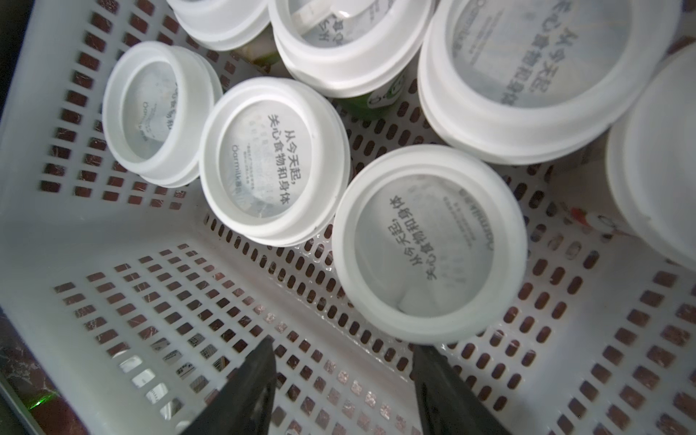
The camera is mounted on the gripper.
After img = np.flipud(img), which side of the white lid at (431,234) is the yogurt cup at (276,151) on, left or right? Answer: Left.
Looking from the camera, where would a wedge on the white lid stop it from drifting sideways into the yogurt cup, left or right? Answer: Left.
